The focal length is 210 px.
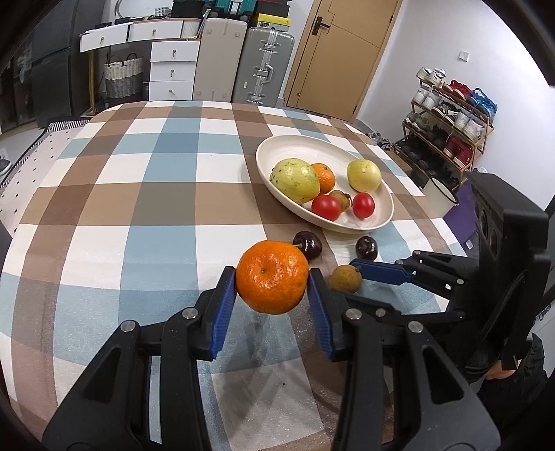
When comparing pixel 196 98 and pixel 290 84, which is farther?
pixel 290 84

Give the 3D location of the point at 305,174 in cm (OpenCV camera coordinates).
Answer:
(3.8, -4.8, 23.2)

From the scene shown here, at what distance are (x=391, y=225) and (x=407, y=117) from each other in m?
1.796

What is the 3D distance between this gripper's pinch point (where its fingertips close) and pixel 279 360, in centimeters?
8.0

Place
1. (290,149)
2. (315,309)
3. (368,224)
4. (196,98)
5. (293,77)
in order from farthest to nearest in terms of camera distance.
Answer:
(293,77)
(196,98)
(290,149)
(368,224)
(315,309)

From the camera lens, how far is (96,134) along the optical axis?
0.285 metres

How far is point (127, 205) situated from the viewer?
0.205 m

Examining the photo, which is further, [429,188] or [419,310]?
[429,188]

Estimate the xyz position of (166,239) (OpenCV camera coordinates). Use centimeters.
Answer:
(-10.4, 2.1, 19.3)

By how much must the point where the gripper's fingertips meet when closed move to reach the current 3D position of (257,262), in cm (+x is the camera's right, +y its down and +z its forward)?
(-0.7, -1.3, -2.6)

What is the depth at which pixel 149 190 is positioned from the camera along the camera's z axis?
0.757 feet

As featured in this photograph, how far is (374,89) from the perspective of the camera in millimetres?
2431

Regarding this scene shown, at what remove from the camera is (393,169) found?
0.468 meters

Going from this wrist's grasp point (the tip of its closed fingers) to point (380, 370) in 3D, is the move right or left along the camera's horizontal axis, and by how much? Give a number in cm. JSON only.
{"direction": "right", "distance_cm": 3.1}

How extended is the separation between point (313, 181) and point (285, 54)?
2020 millimetres

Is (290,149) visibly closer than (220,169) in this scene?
No

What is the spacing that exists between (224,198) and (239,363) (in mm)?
182

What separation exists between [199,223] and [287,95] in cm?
270.7

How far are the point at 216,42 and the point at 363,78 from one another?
2.037 meters

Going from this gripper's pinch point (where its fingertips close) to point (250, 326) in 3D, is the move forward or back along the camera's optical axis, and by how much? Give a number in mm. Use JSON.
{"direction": "forward", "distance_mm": 28}

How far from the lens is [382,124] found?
2388 millimetres

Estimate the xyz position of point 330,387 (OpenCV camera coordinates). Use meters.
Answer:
(0.049, 0.141, 0.131)

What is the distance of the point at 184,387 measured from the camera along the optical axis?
4.0 cm

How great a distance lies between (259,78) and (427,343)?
7.207ft

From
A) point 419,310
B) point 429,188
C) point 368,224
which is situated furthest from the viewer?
point 429,188

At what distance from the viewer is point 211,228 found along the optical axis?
218 mm

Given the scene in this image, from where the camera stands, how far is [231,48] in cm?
148.0
